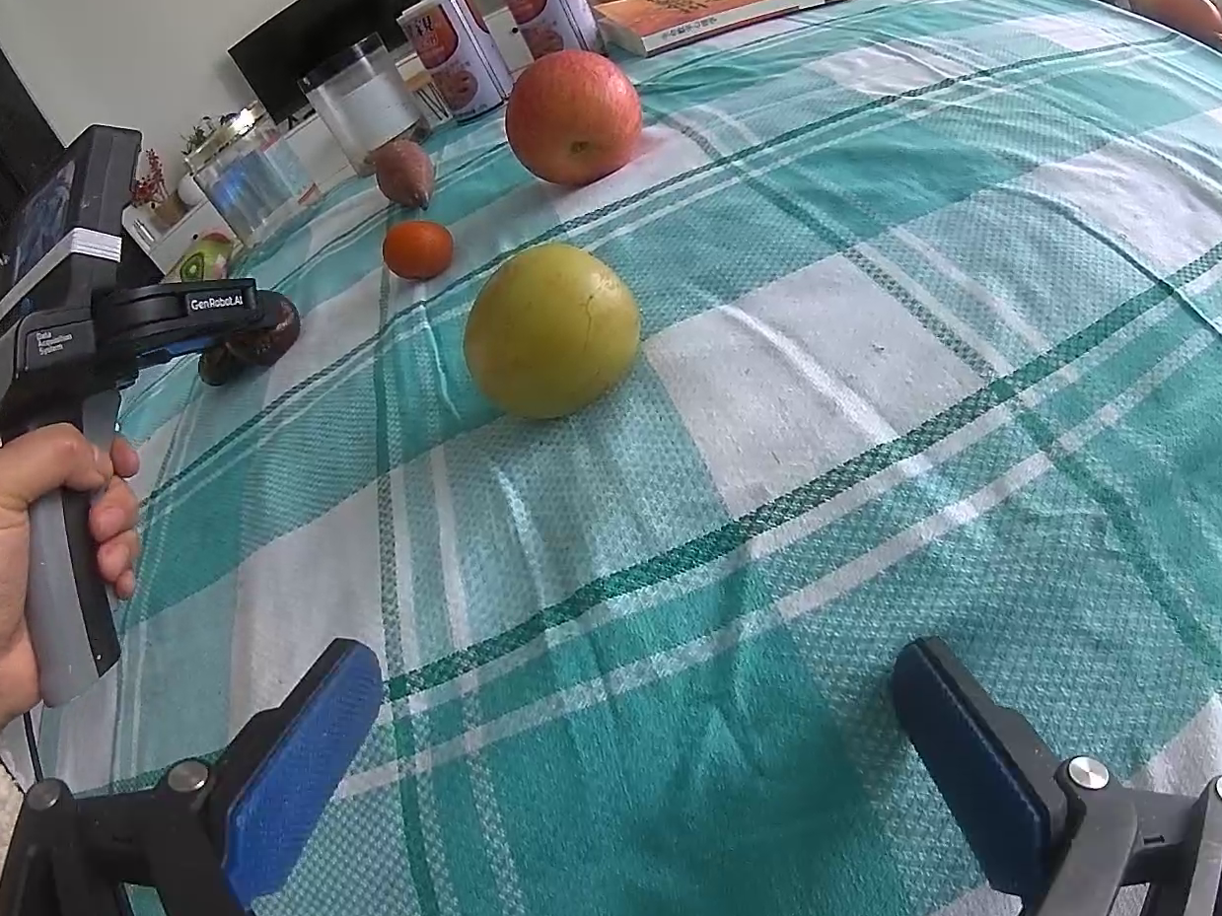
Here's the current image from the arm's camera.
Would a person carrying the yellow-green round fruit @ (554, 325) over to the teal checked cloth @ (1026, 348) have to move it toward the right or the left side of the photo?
right
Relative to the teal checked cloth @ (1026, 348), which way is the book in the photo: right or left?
left
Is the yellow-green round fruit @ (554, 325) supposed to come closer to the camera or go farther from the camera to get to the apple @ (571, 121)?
farther
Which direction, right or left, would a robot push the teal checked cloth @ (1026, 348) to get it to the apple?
left
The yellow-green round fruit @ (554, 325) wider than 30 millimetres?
Yep
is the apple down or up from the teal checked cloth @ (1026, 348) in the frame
up
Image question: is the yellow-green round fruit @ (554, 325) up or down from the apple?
down
